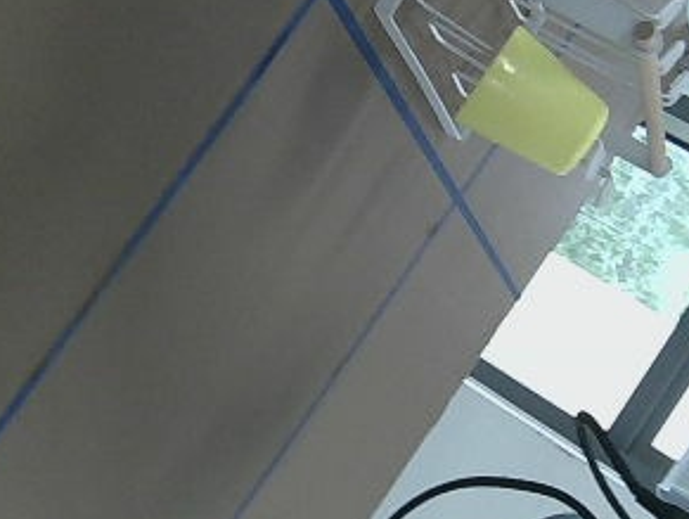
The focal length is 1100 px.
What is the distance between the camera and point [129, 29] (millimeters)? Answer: 559 millimeters
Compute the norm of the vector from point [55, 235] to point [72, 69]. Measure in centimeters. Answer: 9.7 centimeters
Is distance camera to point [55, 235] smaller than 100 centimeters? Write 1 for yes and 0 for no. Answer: 1
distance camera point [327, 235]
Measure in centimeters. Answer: 85.7 centimeters
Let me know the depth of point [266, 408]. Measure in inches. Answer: 36.7 inches
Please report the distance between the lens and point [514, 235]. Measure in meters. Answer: 1.247 meters
